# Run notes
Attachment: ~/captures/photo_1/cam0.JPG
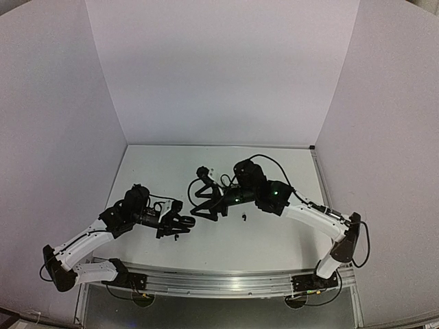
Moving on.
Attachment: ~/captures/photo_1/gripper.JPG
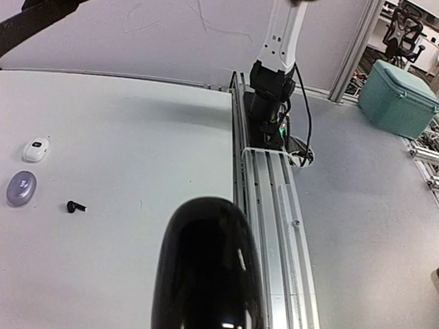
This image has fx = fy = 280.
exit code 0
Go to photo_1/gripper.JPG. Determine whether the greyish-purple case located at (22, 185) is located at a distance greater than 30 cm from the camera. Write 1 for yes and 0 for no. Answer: 1
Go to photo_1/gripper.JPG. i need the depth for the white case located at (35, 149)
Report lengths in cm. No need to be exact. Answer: ~44 cm
